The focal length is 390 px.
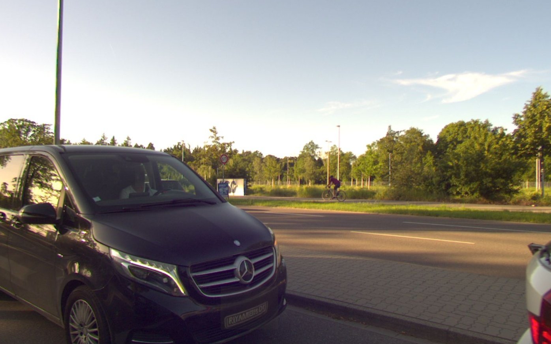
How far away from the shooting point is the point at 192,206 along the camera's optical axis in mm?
3692

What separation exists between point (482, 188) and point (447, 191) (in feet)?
8.45

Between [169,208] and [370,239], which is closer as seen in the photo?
[169,208]

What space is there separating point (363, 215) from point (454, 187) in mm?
10468

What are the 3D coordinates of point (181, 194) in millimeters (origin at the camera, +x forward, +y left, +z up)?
(4205, 1022, -234)

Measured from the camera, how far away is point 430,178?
26.6 m

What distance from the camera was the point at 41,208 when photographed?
3844 mm

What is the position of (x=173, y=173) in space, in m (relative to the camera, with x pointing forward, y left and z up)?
(4.05, 1.07, -0.02)

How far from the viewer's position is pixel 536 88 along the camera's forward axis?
945 inches

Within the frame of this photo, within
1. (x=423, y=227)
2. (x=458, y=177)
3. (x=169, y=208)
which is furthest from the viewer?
(x=458, y=177)

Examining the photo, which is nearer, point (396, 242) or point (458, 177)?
point (396, 242)

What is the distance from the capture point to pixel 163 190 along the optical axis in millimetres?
4056

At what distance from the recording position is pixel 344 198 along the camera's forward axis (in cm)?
2509

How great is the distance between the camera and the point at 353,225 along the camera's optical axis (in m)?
12.3

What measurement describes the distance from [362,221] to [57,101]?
34.2 feet

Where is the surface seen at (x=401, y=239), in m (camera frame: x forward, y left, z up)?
(9.37, -2.93, -1.53)

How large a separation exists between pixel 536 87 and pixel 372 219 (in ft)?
53.6

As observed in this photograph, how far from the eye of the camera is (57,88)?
11.6 metres

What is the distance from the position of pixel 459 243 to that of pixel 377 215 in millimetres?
8014

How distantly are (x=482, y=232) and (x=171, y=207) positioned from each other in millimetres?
9671

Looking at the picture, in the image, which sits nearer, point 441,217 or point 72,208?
point 72,208

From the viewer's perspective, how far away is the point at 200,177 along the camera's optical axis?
4.53 meters

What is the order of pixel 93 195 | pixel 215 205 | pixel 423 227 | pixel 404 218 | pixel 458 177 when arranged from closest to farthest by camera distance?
pixel 93 195 → pixel 215 205 → pixel 423 227 → pixel 404 218 → pixel 458 177
